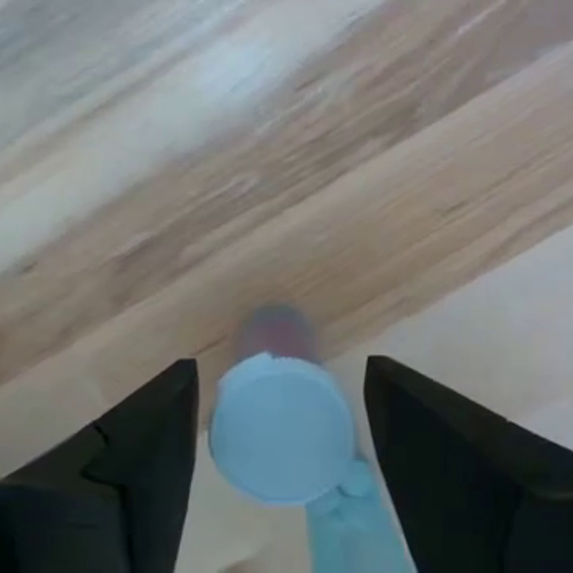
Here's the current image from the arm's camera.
Input: What is the Euclidean distance from the gripper fingertips to the white-capped pink-red bottle at pixel x=277, y=430 (cm)?
Output: 2.0
